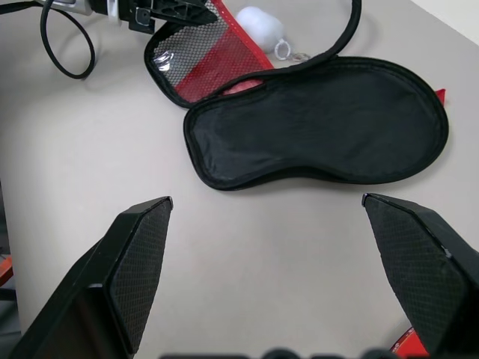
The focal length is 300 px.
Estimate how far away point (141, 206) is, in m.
0.088
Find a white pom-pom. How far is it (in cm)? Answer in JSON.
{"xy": [263, 28], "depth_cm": 34.0}
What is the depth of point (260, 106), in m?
0.305
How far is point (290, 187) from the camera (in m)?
0.272
